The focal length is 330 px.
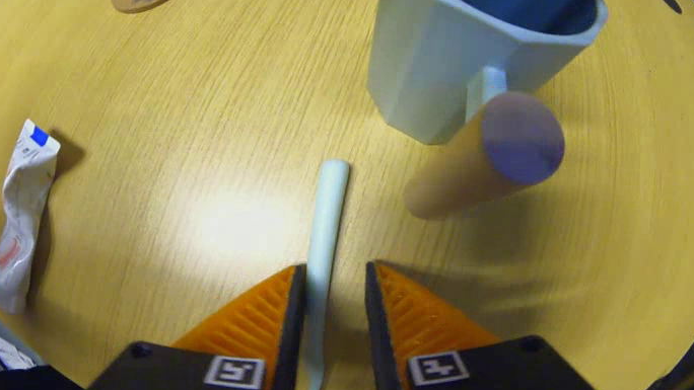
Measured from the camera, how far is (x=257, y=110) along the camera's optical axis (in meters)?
0.16

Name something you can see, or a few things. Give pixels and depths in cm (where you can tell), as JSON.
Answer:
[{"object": "toothbrush", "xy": [323, 271], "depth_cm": 15.0}, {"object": "table", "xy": [230, 98], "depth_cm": 16.5}, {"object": "crumpled toothpaste", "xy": [22, 215]}, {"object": "cup", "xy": [474, 28], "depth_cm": 6.7}]

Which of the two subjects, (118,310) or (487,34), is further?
(118,310)

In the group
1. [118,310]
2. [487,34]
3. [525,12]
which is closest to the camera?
[487,34]

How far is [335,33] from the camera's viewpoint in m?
0.17

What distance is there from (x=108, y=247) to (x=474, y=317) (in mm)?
208

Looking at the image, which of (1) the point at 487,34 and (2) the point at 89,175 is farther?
(2) the point at 89,175

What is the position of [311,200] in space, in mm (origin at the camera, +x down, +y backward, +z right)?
(3, -160, -17)

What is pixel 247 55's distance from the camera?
169mm

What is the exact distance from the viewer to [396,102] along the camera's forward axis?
0.13m

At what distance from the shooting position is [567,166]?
0.17m

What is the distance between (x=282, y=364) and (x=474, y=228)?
12.1cm

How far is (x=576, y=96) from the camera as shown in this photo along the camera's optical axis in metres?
0.17

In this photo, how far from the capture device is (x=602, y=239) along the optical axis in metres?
0.17

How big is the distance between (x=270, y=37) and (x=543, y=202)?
198mm

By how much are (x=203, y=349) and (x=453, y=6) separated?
131 millimetres

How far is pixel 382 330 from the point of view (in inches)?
3.91

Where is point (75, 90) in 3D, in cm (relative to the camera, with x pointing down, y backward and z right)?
(-7.3, -16.2, -19.7)
